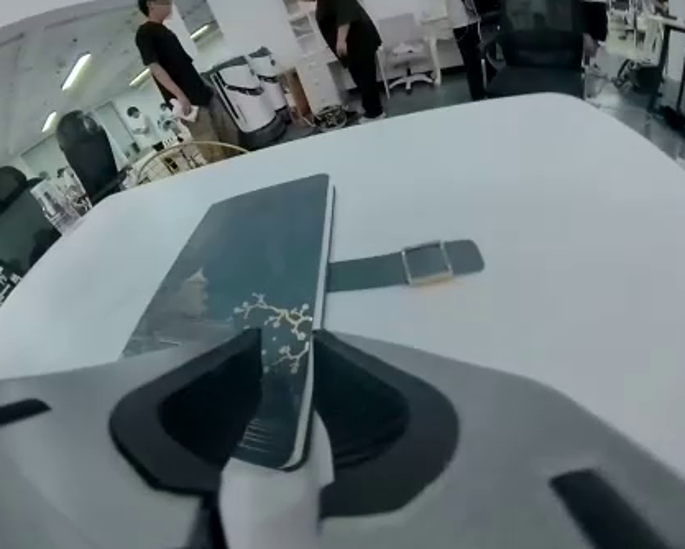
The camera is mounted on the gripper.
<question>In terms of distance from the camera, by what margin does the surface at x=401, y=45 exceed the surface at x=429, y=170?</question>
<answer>1.931m</answer>
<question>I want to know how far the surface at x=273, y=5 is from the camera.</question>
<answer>1.853m</answer>
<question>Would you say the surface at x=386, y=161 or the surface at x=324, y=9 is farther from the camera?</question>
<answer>the surface at x=324, y=9</answer>
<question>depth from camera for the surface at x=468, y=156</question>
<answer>0.204m</answer>
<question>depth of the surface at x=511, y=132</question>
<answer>0.206m</answer>
